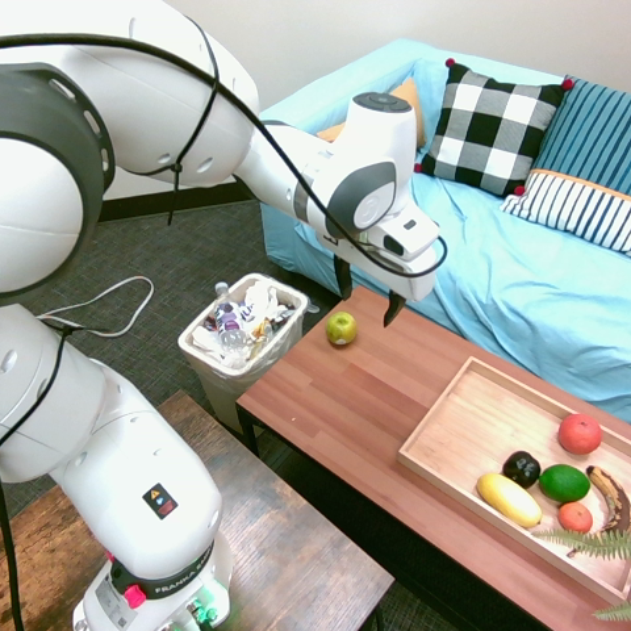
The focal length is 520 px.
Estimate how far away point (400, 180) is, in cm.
62.8
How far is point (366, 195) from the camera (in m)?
0.557
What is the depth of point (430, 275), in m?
0.701
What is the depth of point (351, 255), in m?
0.769
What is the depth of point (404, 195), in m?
0.657
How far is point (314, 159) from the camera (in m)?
0.567
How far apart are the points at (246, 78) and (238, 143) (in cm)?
4.6
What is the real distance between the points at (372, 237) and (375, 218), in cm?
8.1
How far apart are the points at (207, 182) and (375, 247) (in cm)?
36.5
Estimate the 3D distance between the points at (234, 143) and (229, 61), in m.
0.054
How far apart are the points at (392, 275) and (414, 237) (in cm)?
8.0
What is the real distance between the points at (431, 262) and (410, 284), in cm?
4.1
